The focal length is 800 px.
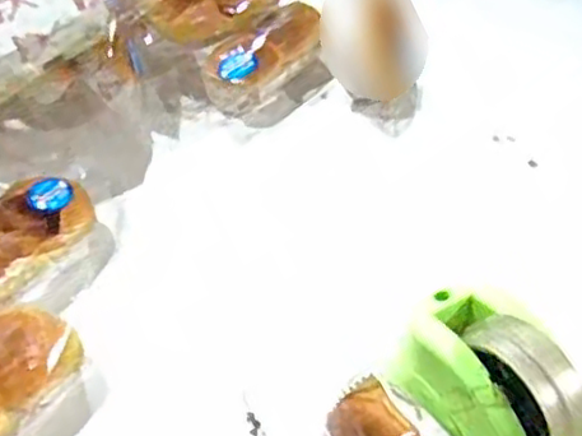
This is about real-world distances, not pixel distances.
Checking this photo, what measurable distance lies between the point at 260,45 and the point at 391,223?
209 mm

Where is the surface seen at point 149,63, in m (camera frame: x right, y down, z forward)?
(-0.132, -0.144, 0.754)

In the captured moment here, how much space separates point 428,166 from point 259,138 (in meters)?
0.157

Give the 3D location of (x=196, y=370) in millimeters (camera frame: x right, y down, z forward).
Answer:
(-67, 108, 564)

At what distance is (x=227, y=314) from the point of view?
605 mm

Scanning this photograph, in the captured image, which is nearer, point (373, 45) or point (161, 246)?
point (161, 246)

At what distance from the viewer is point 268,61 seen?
751 millimetres

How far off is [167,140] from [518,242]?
318mm

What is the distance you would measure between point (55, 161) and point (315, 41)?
0.915 ft

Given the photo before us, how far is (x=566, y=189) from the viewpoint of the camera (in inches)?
27.85

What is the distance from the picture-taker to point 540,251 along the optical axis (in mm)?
653

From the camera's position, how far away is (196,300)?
2.022 ft

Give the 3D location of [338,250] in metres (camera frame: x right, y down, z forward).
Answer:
(0.038, 0.026, 0.654)

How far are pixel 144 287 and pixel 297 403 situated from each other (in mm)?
161

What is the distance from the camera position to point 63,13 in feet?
2.043

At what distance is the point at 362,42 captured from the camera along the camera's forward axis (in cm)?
78.1

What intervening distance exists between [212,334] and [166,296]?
5.3cm

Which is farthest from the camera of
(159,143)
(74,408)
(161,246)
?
(159,143)

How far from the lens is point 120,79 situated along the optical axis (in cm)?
71.7

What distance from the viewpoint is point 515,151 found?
73.9 cm

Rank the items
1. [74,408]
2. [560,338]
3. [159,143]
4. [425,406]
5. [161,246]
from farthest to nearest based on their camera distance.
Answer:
[159,143]
[161,246]
[560,338]
[74,408]
[425,406]

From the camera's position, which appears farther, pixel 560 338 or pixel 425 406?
pixel 560 338
